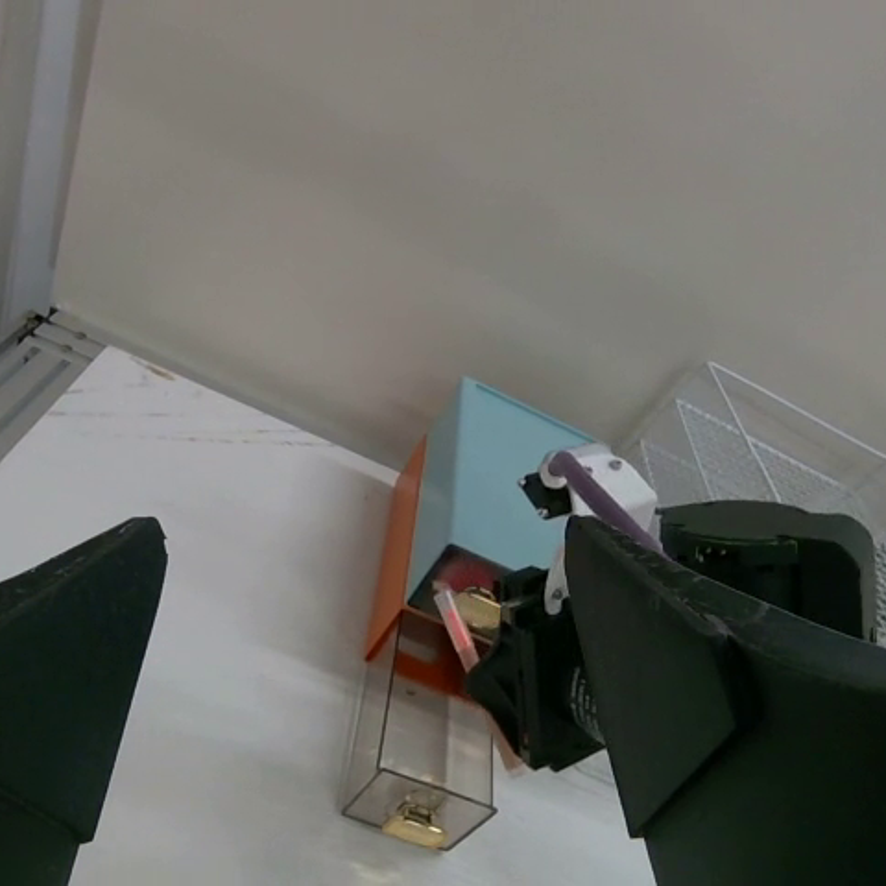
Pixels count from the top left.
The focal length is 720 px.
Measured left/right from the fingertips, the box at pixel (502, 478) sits 10 centimetres to the right.
